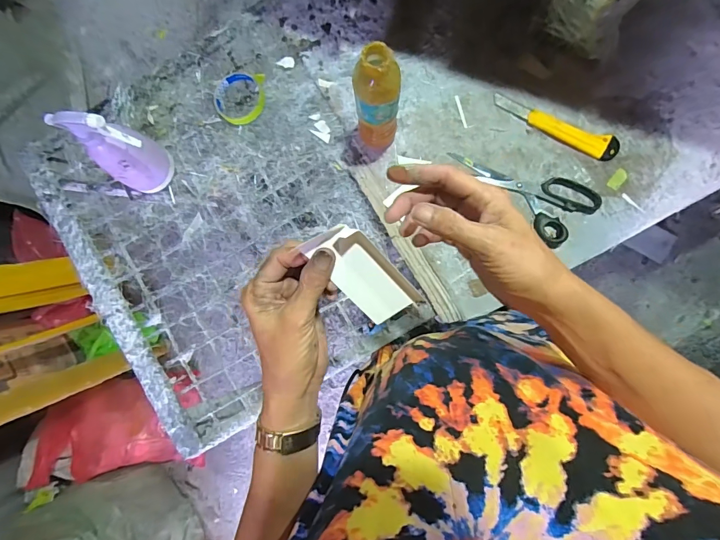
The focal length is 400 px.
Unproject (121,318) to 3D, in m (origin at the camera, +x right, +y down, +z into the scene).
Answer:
(-0.399, 0.081, 0.667)

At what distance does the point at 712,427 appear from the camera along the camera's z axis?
286mm

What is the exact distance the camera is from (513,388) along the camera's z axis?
311mm

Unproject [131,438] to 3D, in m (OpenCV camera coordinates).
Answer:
(-0.750, 0.553, 1.308)

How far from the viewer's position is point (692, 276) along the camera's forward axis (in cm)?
123.8

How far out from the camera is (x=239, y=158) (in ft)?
2.238

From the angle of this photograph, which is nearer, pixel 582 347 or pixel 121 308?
pixel 582 347

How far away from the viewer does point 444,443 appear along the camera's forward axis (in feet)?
0.921

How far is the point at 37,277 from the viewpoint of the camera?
4.445 feet

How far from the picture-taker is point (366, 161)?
2.140ft

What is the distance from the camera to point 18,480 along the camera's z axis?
4.290ft

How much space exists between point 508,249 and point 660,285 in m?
1.294

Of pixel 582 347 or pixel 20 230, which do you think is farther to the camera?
pixel 20 230

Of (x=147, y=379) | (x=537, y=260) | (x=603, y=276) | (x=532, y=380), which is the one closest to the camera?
(x=537, y=260)

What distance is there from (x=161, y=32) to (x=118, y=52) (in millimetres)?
184

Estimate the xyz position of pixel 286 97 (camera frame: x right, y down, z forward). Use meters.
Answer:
(-0.124, -0.293, 0.675)

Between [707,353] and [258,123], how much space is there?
137.4cm

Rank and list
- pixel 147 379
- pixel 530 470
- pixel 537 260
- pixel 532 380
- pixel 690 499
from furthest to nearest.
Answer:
pixel 147 379 → pixel 532 380 → pixel 537 260 → pixel 530 470 → pixel 690 499

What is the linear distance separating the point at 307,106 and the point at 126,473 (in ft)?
4.564

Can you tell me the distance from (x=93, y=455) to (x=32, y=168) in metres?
1.061

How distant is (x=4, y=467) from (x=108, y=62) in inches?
57.67

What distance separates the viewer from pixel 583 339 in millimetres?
303

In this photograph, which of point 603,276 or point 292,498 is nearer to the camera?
point 292,498
